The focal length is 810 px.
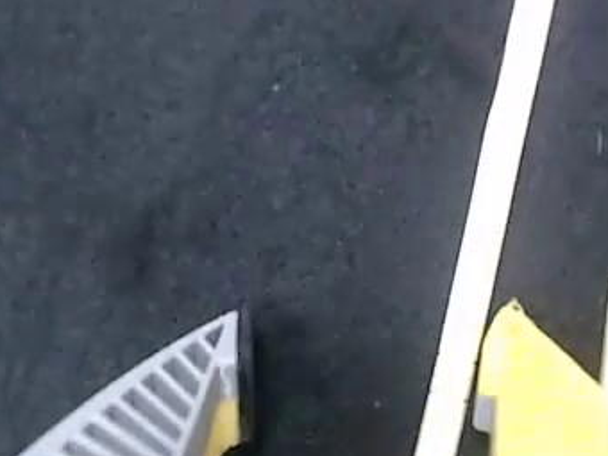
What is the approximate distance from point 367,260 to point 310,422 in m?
0.029

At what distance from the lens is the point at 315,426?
13.5 cm

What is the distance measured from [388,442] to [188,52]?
74mm

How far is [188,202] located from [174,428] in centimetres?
4.5

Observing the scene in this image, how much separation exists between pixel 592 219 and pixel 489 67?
0.101ft

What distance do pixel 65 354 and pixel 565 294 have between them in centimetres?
8.4

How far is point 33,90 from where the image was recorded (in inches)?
5.46

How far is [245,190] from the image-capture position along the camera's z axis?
5.41 inches

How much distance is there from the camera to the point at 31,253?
0.449 feet

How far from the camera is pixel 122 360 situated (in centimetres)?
13.6

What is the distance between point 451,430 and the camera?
135mm

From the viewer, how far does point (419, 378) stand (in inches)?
5.35

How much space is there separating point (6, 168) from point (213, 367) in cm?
5.3

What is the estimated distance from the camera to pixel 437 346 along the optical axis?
0.447ft

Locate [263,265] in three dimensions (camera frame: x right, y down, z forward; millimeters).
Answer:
(-7, 6, 137)

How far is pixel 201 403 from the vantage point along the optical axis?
10.8 cm

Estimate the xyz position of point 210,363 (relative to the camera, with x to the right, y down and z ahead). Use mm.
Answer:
(-13, 19, 117)

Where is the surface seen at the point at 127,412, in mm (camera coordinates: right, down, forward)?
(-23, 24, 106)
